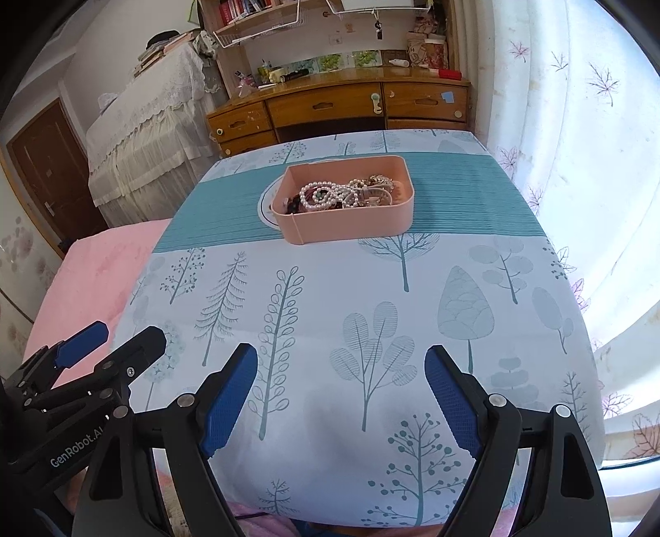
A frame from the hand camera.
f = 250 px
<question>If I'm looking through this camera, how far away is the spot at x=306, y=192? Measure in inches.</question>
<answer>12.0</answer>
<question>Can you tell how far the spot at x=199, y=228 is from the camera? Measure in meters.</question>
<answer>0.342</answer>
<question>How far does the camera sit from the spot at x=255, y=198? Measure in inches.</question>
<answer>13.9</answer>
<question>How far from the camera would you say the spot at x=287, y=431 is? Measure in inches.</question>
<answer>6.2</answer>
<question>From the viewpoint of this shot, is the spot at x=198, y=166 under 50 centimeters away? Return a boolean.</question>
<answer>False</answer>
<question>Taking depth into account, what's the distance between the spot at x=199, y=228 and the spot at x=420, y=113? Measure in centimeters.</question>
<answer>88.4</answer>
